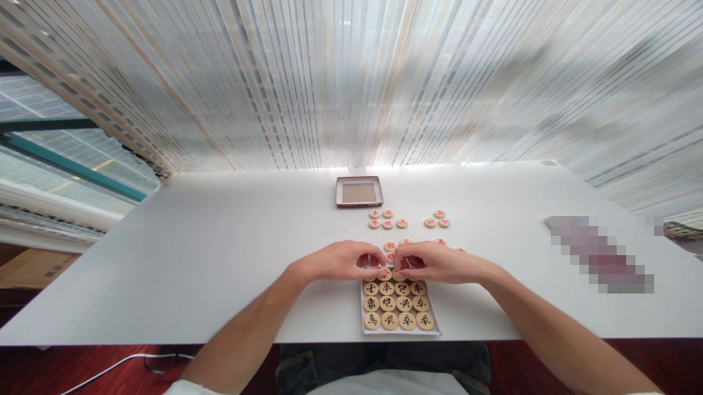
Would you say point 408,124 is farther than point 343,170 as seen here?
No

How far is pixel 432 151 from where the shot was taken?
0.497m

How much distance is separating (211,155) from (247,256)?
1.309ft

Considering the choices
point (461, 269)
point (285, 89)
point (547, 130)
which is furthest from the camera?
point (547, 130)

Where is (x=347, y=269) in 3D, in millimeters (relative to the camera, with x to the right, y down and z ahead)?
(-7, 150, 264)

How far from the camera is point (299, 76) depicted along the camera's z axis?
301mm

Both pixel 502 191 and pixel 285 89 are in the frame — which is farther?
pixel 502 191

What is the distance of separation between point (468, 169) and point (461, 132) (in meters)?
0.163

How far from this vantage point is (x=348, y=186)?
48.6cm

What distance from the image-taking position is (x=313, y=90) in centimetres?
32.3

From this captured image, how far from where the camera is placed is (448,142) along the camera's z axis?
47.8 cm

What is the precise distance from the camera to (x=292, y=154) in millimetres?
497

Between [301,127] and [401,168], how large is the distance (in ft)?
1.068

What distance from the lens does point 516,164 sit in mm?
548

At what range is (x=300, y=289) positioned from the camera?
0.810 ft

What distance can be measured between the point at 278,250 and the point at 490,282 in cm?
37.4

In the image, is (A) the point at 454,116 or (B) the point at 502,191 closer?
(A) the point at 454,116

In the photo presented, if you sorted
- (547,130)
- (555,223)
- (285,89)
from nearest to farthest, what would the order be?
(285,89)
(555,223)
(547,130)

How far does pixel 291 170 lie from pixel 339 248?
0.399 m

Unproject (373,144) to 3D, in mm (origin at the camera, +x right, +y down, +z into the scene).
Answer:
(57, -184, 463)

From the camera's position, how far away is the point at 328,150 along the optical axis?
1.604 feet

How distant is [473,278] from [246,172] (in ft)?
2.149

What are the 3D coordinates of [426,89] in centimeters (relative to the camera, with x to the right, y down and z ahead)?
(13.9, -26.7, 32.4)
